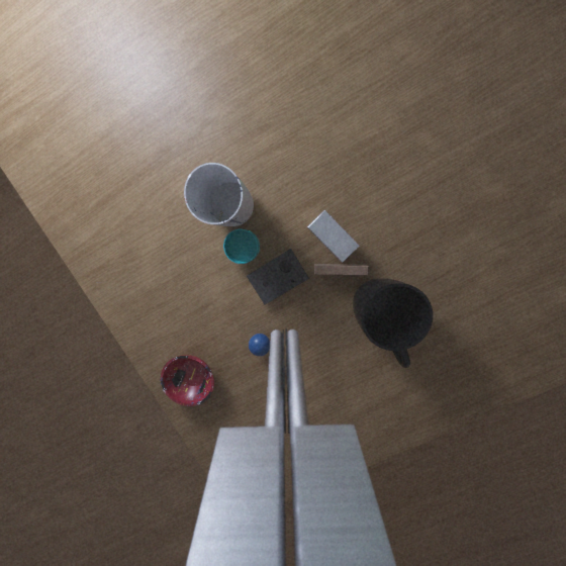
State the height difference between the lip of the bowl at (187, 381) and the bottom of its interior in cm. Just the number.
2.4
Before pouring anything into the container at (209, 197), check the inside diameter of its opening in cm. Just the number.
6.5
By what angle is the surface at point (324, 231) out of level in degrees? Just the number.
0
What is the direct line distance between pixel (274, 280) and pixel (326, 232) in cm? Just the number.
10.4
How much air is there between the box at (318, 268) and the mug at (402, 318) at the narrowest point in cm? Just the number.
1.0
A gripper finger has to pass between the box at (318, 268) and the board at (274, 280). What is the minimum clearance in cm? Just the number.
1.1
